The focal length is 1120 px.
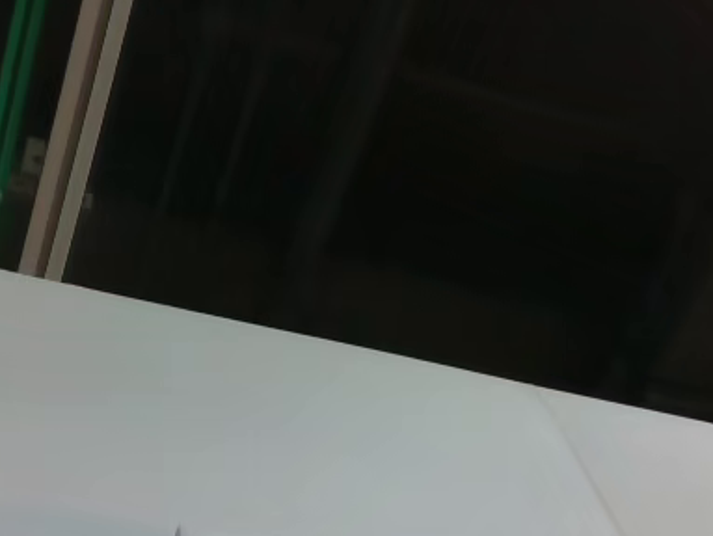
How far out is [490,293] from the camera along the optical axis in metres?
2.691

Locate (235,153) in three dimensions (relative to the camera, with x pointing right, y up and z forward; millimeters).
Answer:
(-258, 244, 2392)

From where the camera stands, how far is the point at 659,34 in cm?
244.5

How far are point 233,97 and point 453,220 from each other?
58.5 centimetres

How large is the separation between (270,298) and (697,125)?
3.371 ft

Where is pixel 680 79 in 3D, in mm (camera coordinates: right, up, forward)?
(699, 409, 2506)

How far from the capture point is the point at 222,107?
233.4 cm

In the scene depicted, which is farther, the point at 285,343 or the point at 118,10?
the point at 118,10

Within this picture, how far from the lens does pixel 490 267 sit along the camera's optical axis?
2654 millimetres

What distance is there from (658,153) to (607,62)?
265 millimetres

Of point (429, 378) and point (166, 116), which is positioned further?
point (166, 116)

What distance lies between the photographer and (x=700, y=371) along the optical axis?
2.930 metres

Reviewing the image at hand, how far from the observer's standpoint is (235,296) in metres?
2.575

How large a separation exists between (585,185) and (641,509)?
61.71 inches

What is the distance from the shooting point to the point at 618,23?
2415mm

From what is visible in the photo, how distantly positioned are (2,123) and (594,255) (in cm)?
137.2

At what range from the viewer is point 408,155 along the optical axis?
97.16 inches

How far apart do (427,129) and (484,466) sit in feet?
4.796

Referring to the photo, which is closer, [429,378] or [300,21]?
[429,378]

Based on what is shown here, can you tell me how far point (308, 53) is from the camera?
2.312 meters

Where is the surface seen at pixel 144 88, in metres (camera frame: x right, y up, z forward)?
(-0.432, 0.367, 2.285)
